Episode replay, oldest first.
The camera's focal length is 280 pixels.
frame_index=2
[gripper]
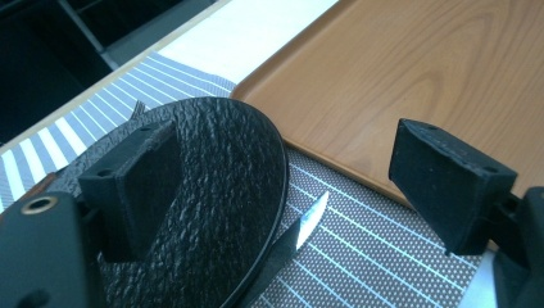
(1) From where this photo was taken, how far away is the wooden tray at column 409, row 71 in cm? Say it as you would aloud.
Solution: Twenty-two centimetres.
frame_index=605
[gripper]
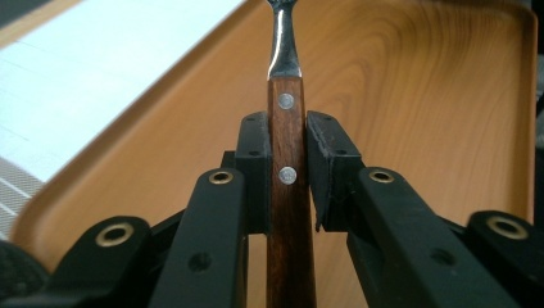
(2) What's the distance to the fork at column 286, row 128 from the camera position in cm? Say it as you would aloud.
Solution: Ten centimetres.
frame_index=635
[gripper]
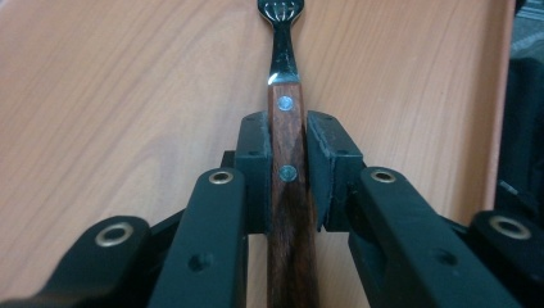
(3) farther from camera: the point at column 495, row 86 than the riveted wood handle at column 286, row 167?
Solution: Yes.
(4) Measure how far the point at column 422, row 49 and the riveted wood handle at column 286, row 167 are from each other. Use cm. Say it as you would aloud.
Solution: Nine centimetres.
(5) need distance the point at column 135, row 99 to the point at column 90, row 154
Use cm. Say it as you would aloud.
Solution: Three centimetres.
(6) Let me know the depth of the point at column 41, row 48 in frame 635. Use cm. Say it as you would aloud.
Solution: Fourteen centimetres.
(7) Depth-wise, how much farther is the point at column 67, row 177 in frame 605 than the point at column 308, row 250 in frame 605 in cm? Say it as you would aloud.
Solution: Ten centimetres.
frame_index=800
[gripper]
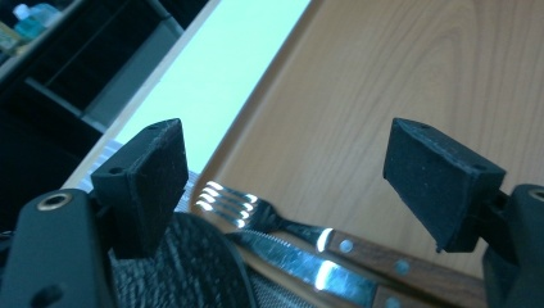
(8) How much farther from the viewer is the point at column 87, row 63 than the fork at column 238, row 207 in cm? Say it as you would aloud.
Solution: One hundred twenty-eight centimetres.
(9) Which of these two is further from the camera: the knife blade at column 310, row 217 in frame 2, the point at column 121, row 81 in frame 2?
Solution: The point at column 121, row 81 in frame 2.
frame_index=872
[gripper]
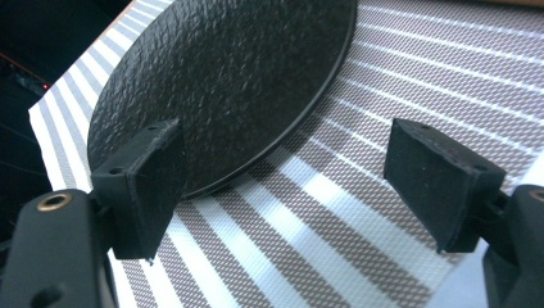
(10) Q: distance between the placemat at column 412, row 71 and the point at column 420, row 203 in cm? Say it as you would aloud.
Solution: Eight centimetres.
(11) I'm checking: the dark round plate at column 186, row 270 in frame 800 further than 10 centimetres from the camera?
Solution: Yes.
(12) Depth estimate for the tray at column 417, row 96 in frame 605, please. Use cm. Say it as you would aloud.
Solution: Twenty-one centimetres.
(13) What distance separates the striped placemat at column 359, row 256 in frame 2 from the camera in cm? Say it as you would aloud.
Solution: Fifteen centimetres.
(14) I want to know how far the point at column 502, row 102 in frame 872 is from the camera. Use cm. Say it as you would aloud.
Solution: Eleven centimetres.
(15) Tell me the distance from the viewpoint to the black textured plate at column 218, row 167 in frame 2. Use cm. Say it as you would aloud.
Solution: Twenty centimetres.
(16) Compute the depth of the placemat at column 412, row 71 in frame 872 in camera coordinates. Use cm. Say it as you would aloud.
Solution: Fourteen centimetres.
